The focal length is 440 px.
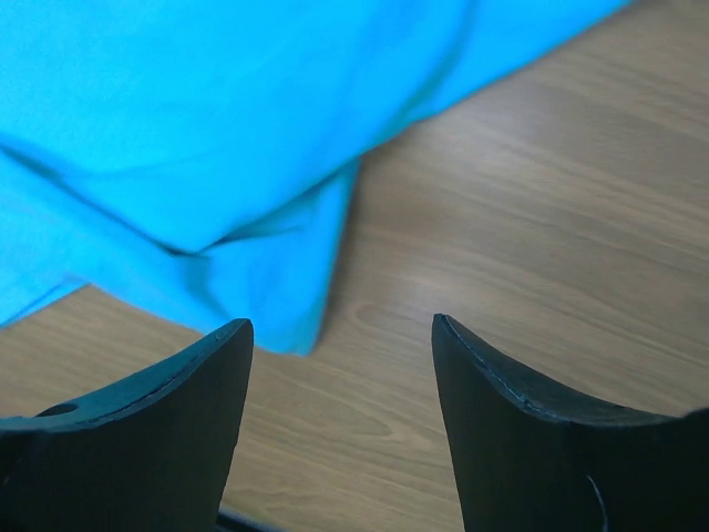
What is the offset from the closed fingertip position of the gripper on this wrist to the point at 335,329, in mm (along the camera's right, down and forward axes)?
(-9, 19, 130)

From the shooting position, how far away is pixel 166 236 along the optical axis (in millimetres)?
253

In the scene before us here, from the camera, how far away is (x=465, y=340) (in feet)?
0.383

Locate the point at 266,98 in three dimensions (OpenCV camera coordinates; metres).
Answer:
(-0.048, -0.092, 0.234)

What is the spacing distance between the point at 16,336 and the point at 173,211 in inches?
6.83

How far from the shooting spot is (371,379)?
11.25 inches

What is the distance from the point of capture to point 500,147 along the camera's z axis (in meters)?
0.238

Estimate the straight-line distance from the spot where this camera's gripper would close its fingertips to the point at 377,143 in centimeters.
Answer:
12.1

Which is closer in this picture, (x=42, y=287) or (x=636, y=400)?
(x=636, y=400)

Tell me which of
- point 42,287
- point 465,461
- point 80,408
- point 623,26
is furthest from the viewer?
point 42,287

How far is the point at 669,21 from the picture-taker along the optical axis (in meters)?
0.212

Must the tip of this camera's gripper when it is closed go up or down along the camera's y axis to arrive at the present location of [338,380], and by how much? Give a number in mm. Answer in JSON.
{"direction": "down", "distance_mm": 54}

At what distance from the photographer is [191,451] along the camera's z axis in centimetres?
9.4

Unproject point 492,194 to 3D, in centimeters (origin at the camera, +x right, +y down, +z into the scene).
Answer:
(7.6, -4.2, 24.5)

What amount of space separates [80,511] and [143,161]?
0.761 ft

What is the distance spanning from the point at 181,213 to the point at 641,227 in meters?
0.258

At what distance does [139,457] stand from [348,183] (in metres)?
0.193

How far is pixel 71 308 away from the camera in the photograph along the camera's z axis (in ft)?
0.980

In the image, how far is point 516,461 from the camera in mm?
72

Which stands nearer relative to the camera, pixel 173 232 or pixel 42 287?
pixel 173 232

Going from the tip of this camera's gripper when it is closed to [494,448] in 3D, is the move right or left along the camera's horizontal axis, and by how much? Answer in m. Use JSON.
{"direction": "right", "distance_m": 0.032}

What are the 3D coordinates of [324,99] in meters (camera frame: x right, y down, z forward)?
(-0.017, -0.088, 0.227)

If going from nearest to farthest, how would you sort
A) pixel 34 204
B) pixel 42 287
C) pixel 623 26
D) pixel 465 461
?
pixel 465 461
pixel 623 26
pixel 34 204
pixel 42 287

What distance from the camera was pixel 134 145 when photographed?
254mm

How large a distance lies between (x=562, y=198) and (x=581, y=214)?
0.55 inches

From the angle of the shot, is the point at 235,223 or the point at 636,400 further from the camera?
the point at 636,400

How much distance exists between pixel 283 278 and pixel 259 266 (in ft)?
0.050
